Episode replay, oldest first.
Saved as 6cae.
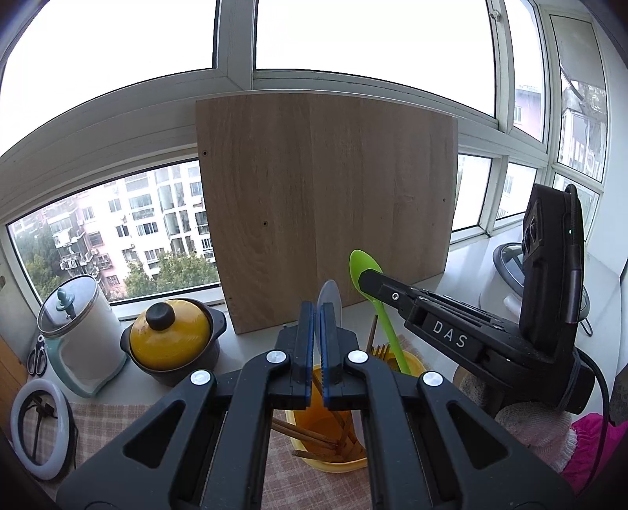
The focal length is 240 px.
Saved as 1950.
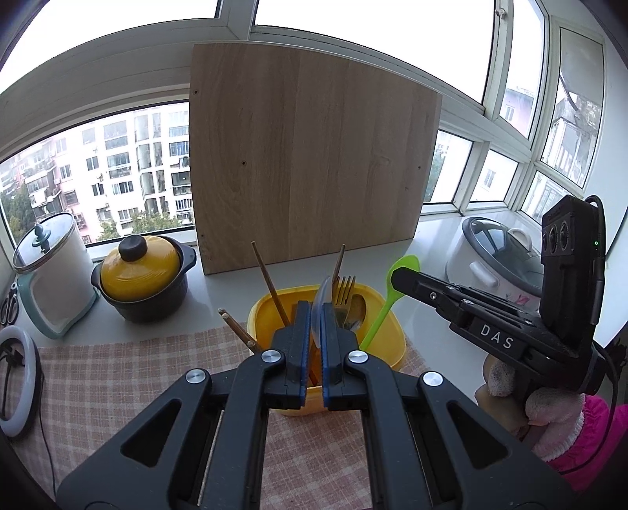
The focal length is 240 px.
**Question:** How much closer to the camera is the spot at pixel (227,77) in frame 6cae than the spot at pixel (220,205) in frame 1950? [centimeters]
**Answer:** 9.5

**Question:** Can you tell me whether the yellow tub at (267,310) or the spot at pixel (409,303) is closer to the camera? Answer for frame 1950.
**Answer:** yellow tub at (267,310)

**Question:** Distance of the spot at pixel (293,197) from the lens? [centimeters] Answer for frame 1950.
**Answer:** 43.6

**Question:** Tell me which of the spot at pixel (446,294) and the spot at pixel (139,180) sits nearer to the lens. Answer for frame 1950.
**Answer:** spot at pixel (446,294)

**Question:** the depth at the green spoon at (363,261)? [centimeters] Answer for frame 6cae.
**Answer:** 18.6

